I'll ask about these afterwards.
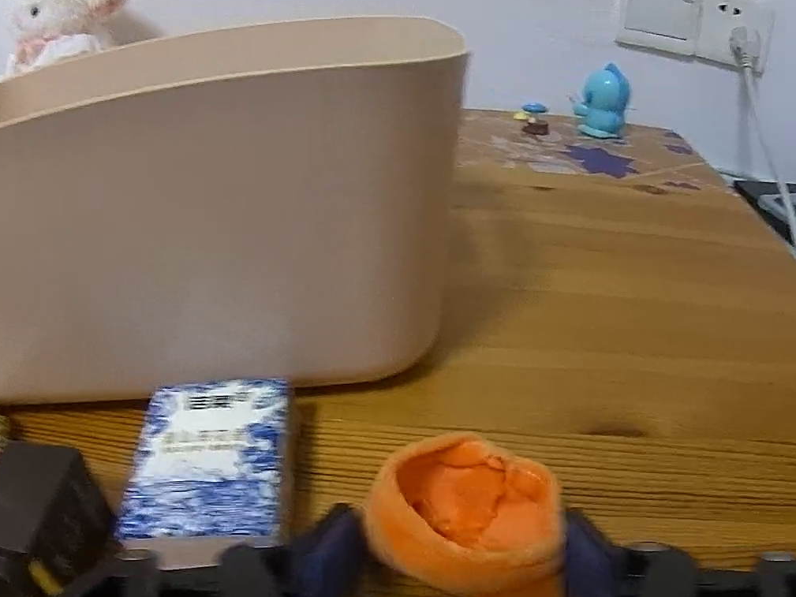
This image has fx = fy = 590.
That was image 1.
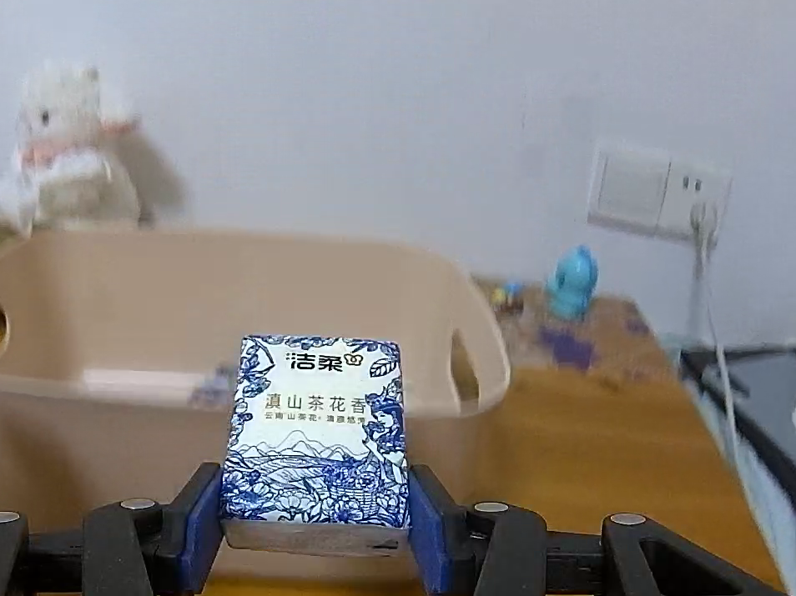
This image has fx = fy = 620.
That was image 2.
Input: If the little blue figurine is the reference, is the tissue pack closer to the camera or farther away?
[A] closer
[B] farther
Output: [A] closer
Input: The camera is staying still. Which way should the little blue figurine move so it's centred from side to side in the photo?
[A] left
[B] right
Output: [A] left
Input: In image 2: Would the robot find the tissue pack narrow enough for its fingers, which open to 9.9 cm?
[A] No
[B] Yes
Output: [B] Yes
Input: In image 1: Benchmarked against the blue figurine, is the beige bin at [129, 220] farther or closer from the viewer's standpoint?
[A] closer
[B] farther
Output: [A] closer
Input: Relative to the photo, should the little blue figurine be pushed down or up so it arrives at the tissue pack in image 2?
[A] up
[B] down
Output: [B] down
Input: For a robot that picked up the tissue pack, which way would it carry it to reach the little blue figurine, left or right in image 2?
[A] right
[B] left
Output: [A] right
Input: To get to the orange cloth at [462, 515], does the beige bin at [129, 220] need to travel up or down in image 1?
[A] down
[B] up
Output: [A] down
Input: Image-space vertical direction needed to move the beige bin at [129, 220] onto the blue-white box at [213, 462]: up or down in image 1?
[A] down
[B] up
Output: [A] down
